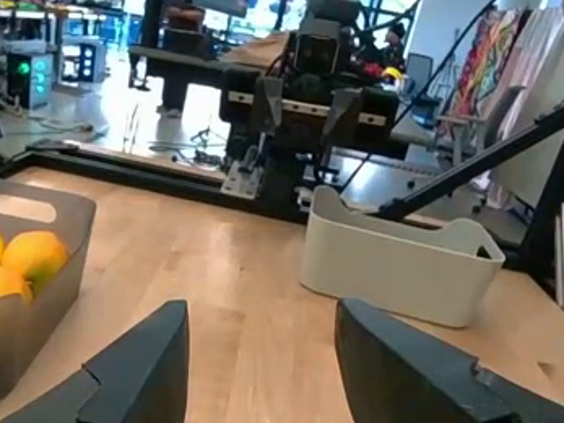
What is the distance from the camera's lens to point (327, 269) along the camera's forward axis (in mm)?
539

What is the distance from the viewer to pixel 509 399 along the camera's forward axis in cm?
6.7

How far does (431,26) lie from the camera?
4802mm

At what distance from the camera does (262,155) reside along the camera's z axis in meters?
0.764

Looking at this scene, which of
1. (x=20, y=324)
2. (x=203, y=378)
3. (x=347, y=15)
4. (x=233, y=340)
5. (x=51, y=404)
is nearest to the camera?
(x=51, y=404)

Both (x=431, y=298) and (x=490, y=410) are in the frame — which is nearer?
(x=490, y=410)

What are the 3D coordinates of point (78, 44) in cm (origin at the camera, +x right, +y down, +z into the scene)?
(-181.9, -148.9, 458.7)

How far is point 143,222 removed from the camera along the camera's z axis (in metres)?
0.624

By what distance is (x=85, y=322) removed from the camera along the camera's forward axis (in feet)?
1.298

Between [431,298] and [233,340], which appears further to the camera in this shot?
[431,298]

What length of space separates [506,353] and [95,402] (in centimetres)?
53.0

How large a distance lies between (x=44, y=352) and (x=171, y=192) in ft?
1.347

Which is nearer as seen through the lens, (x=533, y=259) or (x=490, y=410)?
(x=490, y=410)

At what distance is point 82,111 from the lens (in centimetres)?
464.9

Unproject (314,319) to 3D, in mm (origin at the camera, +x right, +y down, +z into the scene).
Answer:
(28, 100, 490)

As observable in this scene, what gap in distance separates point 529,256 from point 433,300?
0.958 feet

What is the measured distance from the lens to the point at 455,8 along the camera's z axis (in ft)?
15.562

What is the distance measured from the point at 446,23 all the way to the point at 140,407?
5.180 m

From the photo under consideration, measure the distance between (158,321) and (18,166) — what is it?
0.689 metres

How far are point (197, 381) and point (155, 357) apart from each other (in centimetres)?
30.8

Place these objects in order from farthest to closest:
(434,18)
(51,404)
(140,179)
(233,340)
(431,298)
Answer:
(434,18), (140,179), (431,298), (233,340), (51,404)

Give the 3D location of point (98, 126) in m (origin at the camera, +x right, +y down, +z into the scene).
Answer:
(-1.545, -0.716, 4.304)

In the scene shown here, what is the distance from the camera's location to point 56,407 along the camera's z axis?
59 millimetres
